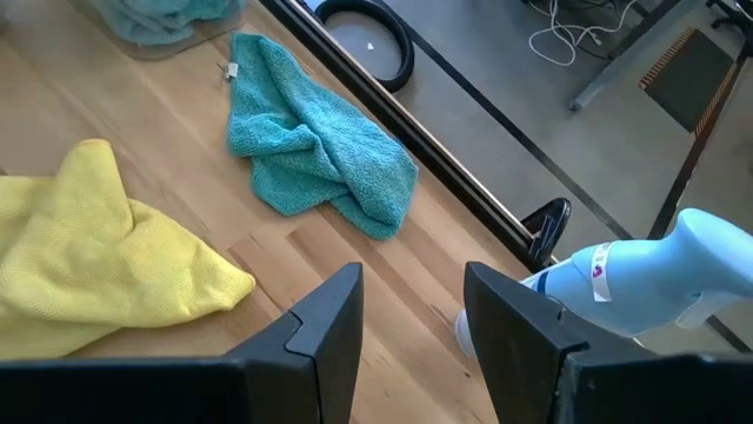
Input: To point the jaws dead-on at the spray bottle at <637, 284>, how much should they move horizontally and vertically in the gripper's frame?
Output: 13.0 cm to the right, then 5.5 cm down
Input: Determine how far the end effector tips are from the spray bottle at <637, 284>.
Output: 16.6 cm
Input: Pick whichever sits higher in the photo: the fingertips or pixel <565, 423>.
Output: the fingertips
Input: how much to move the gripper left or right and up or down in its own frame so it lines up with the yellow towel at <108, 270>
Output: 20.6 cm to the left, then 7.7 cm down
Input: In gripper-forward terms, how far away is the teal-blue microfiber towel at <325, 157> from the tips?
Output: 26.8 cm
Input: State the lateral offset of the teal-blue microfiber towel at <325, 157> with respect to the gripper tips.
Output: 6.7 cm to the left
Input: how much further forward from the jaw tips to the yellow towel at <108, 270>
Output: 14.1 cm
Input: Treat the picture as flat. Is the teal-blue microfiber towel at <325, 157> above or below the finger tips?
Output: above
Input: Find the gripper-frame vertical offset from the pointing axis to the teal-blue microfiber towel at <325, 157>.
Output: 2.4 cm down
